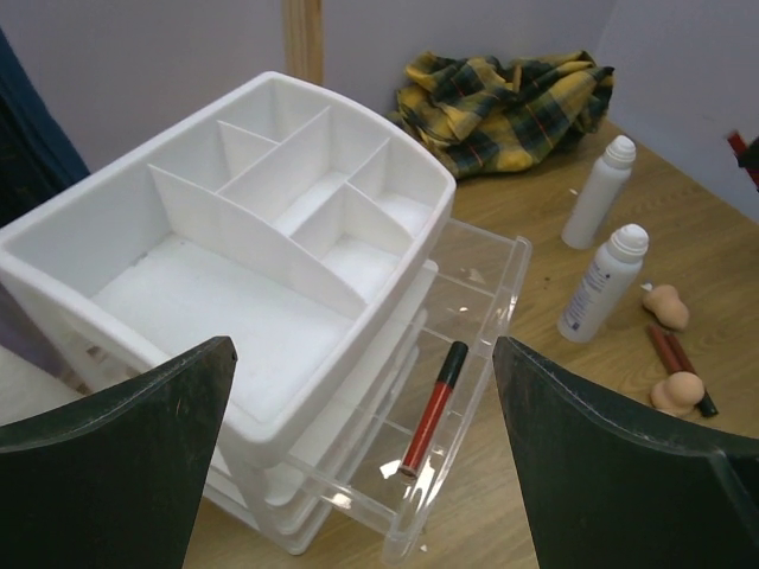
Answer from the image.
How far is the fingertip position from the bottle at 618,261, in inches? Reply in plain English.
Straight-line range from the fingertips to the bottle at 618,261: 14.8 inches.
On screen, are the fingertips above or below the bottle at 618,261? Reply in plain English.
In the image, the fingertips are below the bottle at 618,261.
